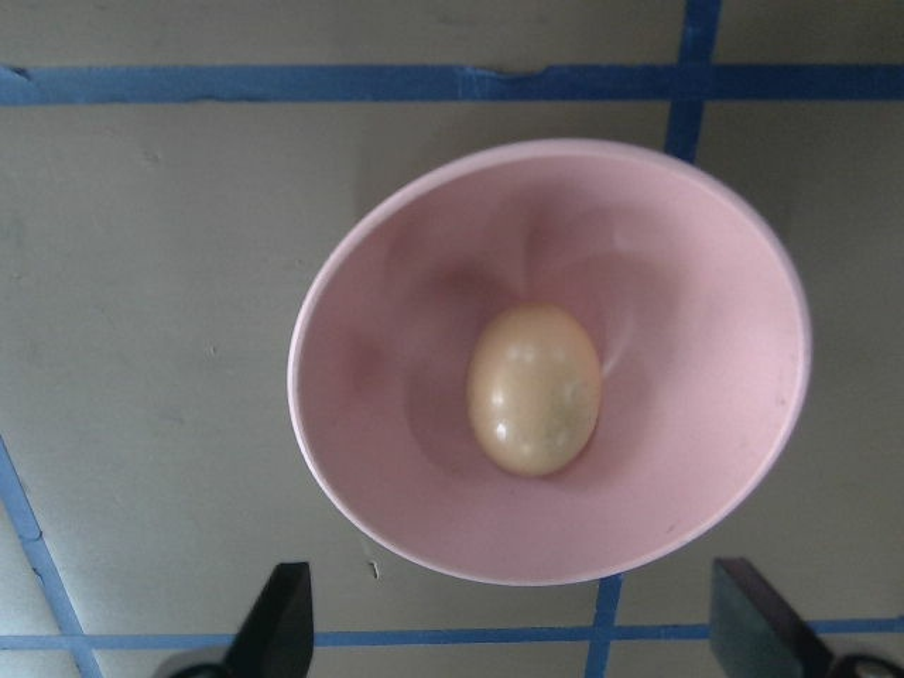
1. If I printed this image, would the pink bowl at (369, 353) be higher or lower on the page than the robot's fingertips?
higher
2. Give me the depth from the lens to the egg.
19.3 cm
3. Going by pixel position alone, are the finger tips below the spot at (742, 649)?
no
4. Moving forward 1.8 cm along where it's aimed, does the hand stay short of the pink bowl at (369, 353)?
yes
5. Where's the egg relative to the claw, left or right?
right
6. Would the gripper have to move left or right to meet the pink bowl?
left
